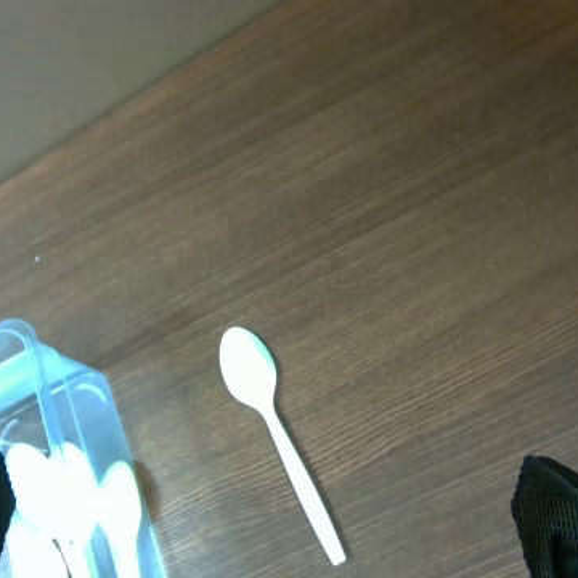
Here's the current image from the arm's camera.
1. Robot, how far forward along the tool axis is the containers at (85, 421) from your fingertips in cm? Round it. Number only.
24
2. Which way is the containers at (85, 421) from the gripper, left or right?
left
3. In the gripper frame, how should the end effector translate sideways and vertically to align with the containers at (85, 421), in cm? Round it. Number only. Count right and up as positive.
[-13, -18]
